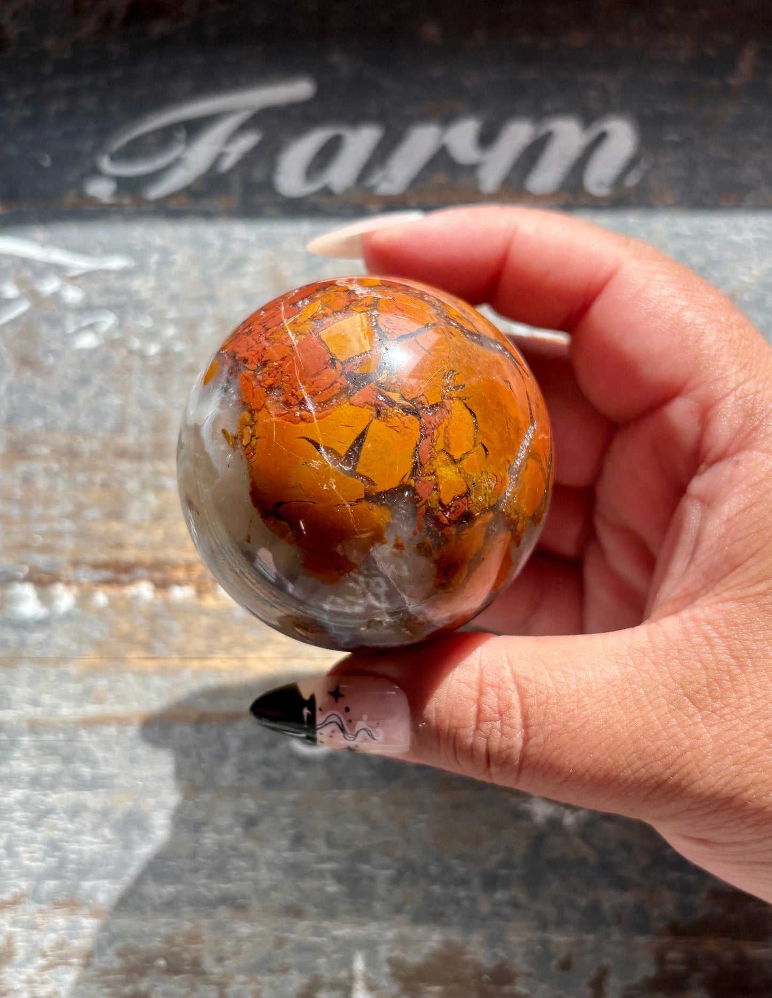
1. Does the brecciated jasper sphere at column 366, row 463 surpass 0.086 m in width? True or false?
False
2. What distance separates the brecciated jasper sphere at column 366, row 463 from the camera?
~0.170 m
